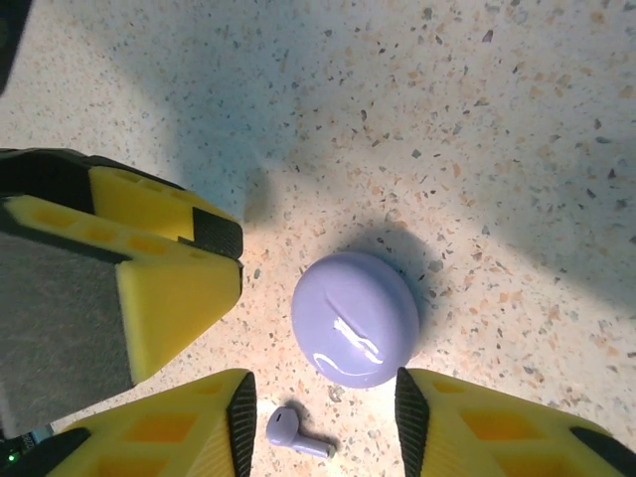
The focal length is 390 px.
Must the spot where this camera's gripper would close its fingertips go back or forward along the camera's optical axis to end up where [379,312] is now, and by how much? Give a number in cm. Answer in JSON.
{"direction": "forward", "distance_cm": 3.3}

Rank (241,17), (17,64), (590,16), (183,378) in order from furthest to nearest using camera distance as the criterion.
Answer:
(17,64) → (183,378) → (241,17) → (590,16)

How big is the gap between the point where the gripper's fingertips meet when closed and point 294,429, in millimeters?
95

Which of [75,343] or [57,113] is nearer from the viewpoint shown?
[75,343]

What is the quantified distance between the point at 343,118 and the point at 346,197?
30 millimetres

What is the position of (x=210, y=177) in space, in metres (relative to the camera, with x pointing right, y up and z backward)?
(-0.055, 0.033, -0.196)

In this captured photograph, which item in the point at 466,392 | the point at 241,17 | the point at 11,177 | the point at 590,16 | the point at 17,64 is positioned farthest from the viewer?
the point at 17,64

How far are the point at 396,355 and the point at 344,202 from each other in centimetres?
6.0

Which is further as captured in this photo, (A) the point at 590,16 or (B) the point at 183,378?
(B) the point at 183,378

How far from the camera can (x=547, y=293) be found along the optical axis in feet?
0.377

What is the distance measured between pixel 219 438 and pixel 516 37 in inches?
5.05

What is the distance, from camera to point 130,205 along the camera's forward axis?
0.145 metres

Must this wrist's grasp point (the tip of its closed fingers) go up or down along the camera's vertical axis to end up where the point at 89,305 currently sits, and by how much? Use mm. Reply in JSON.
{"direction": "up", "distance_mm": 20}

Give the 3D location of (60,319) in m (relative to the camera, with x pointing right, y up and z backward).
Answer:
(-0.060, -0.018, -0.090)

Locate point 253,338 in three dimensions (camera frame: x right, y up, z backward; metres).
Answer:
(-0.032, -0.047, -0.190)

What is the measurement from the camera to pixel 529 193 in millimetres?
115

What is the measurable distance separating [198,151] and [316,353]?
12.1 centimetres

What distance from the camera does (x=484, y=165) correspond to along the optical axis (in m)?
0.121

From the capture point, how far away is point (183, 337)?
11.0cm

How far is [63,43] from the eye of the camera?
27.2cm

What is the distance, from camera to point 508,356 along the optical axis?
12.3 centimetres

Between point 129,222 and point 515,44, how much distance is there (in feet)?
0.468

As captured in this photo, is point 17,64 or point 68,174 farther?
point 17,64

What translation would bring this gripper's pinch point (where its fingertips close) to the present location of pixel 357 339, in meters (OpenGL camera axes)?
(0.011, 0.002, -0.037)

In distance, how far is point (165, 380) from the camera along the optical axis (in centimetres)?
24.0

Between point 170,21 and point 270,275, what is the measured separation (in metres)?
0.144

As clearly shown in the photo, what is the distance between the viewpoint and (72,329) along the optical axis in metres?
0.091
